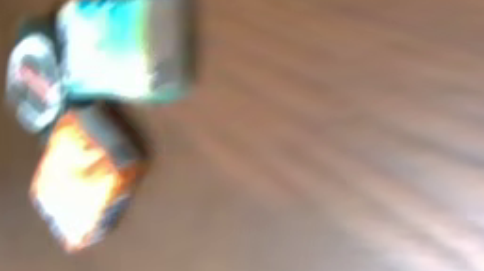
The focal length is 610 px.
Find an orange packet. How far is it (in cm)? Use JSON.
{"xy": [85, 175], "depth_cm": 34.3}
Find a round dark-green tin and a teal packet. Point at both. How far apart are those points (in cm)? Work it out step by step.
Round dark-green tin: pixel (34, 78), depth ~ 38.0 cm
Teal packet: pixel (129, 44), depth ~ 29.8 cm
Gap in the image plane ~ 7.3 cm
Depth gap = 38.0 - 29.8 = 8.2 cm
Straight-line distance = sqrt(gap in the image plane**2 + depth gap**2) = sqrt(7.3**2 + 8.2**2) = 11.0 cm
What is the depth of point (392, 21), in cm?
23.1
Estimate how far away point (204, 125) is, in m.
0.311
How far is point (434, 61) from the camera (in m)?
0.221
